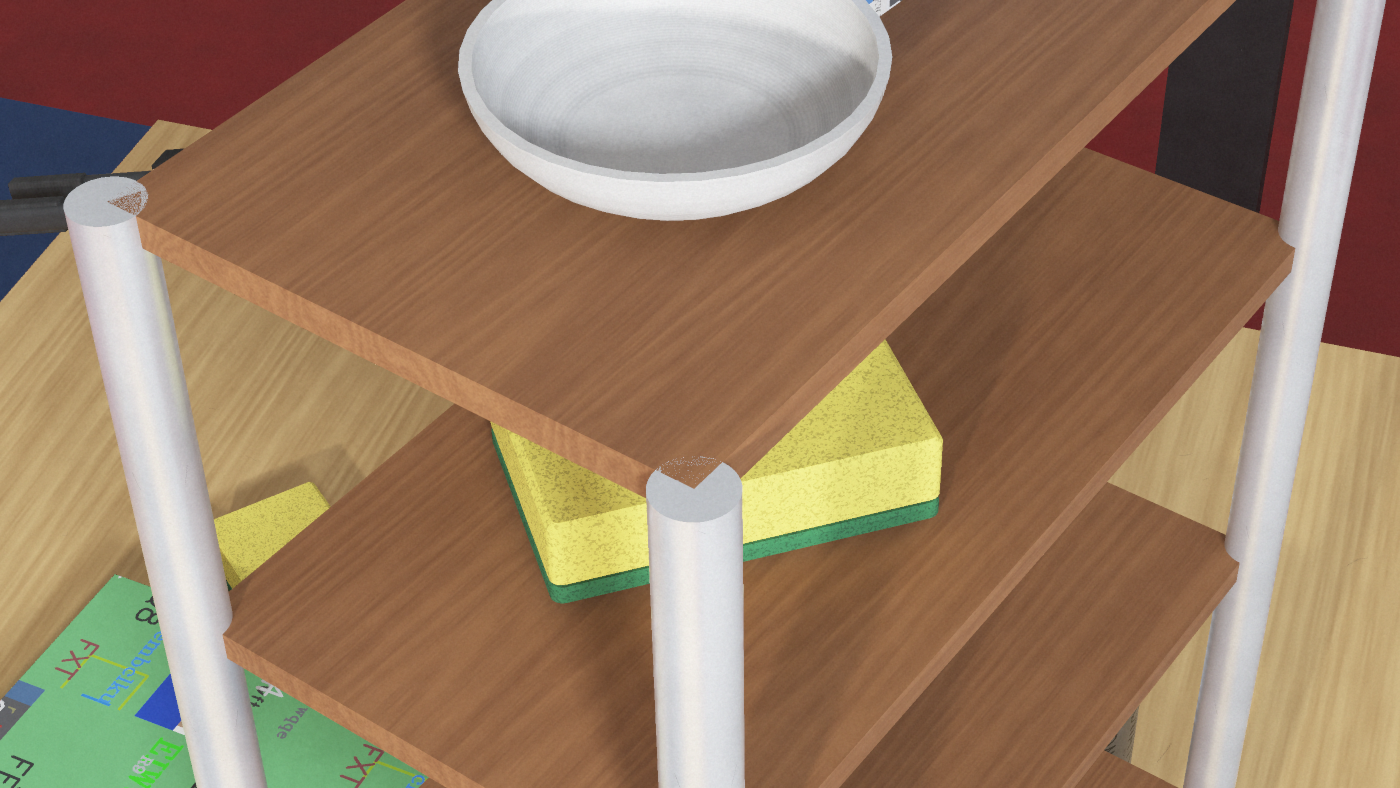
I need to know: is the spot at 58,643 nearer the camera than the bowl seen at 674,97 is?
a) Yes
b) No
b
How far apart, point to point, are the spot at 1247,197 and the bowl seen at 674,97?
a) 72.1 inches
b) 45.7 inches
a
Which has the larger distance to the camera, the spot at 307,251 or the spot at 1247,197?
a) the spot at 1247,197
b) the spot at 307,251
a
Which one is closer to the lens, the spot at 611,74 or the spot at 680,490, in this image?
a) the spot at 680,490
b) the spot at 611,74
a
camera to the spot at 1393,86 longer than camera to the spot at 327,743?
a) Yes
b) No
a
